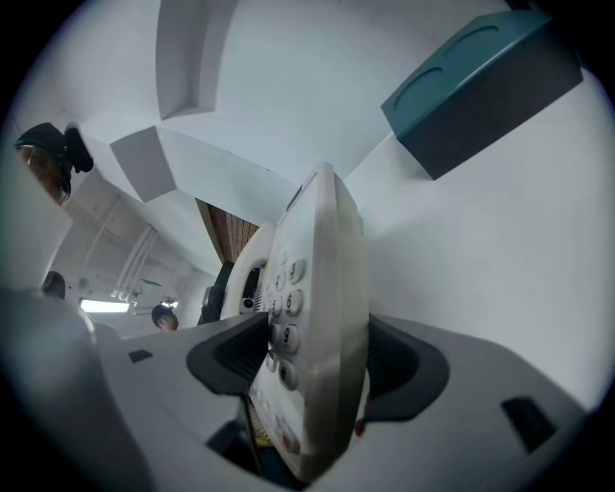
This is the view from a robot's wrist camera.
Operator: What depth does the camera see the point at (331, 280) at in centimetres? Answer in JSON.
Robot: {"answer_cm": 7.1}
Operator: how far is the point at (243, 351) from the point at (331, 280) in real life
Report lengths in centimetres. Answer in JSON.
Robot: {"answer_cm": 5.9}
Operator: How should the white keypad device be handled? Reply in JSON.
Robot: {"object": "white keypad device", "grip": "hold by the sides", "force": "gentle but firm", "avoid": "pressing the buttons"}
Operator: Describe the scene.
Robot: A fisheye wrist view shows a gripper around a white, handset-like device with rounded number buttons. The surroundings are mostly white, with a teal box-like object at the upper right. On the left, a room with a bright ceiling light and a person's head can be seen in the background.
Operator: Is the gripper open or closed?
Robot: Closed on a white device
